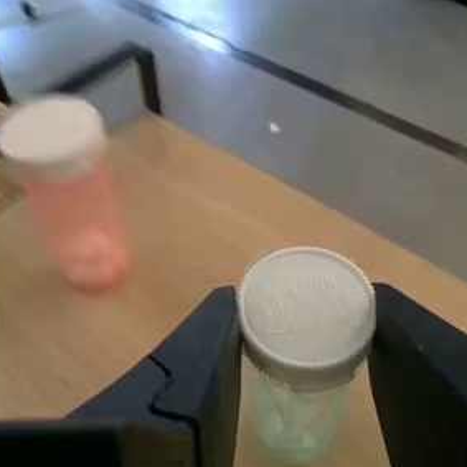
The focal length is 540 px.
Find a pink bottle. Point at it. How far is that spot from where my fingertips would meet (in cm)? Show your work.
Where the fingertips would meet: at (307, 309), depth ≈ 10.9 cm
Pink bottle: at (51, 141), depth ≈ 13.3 cm
Forward = object depth - fingertip depth = 13.3 - 10.9 = 2.4 cm
Right of the fingertips ≈ -6.1 cm
Down from the fingertips ≈ -3.8 cm
Distance = √(forward² + right² + down²) = √(2.4² + (-6.1)² + (-3.8)²) = 7.6 cm
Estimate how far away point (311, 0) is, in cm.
243.8
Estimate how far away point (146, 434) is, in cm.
4.3
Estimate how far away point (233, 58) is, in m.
2.091
